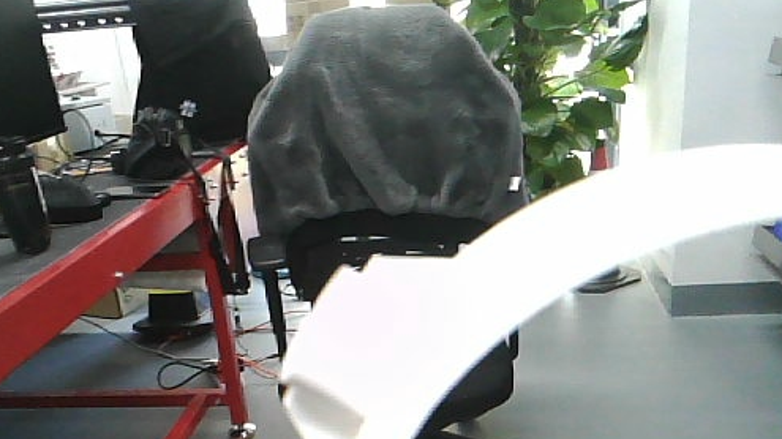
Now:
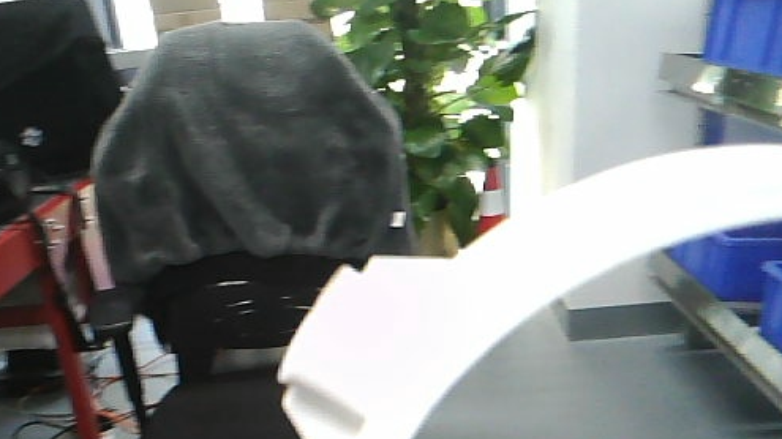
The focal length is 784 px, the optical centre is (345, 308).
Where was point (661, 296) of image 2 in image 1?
[767, 275]
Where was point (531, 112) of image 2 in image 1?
[641, 95]
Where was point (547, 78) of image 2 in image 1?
[658, 62]
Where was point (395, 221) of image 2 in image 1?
[512, 185]
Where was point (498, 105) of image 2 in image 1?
[608, 88]
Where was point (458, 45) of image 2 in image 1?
[572, 30]
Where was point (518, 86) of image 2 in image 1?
[629, 70]
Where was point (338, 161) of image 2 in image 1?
[463, 130]
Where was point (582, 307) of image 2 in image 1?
[685, 283]
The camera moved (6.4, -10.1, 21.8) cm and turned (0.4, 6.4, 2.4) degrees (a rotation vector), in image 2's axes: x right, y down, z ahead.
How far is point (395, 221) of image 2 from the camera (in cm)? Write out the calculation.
Match in image 1: (512, 185)
Lens distortion: small
Without the rotation = (512, 185) rotated by (-0.4, -6.4, -2.4) degrees = (417, 188)
Disparity in y = 188 - 221 = -33 px
Pixels from centre = 188 - 308 = -120 px
Depth = (focal length * move down - pixels from centre * move ahead) / disparity = (784 * (-10.1) - (-120) * 21.8) / (-33) = (-7918.4 - (-2616)) / (-33) = -5302.4 / (-33) = 160.7 cm
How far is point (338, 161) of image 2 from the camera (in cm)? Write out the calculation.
Match in image 1: (463, 130)
Lens distortion: small
Without the rotation = (463, 130) rotated by (-0.4, -6.4, -2.4) degrees = (367, 135)
Disparity in x = 367 - 338 = 29 px
Pixels from centre = 367 - 345 = 22 px
Depth = (focal length * move right - pixels from centre * move ahead) / disparity = (784 * 6.4 - 22 * 21.8) / 29 = (5017.6 - 479.6) / 29 = 4538 / 29 = 156.5 cm
